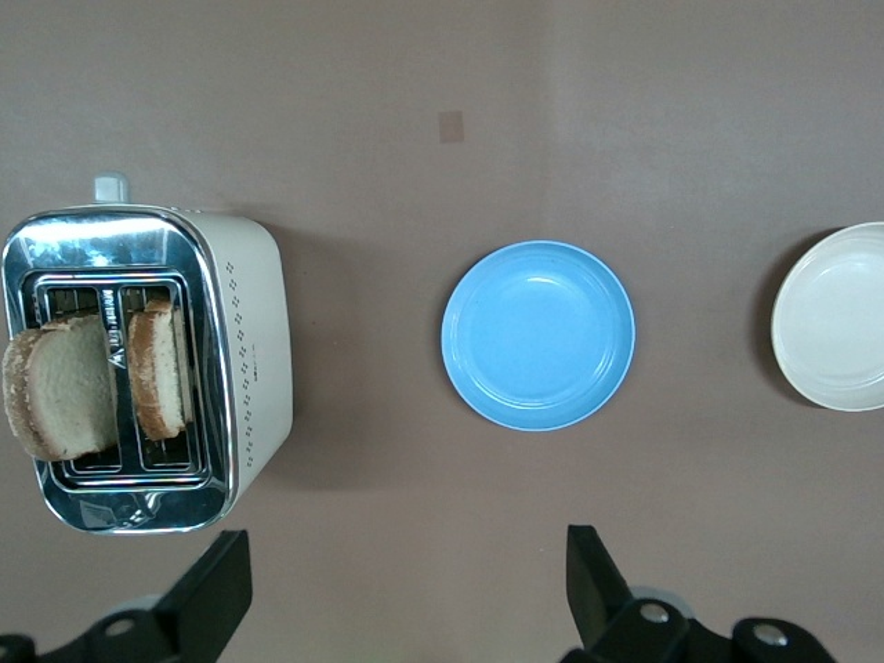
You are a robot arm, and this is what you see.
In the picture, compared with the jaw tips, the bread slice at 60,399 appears higher.
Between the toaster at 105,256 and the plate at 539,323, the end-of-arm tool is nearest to the toaster.
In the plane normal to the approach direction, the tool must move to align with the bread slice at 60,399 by 258 millimetres to the left and 1 millimetre up.
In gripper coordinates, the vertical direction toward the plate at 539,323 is up.
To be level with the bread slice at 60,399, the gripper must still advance 204 millimetres.
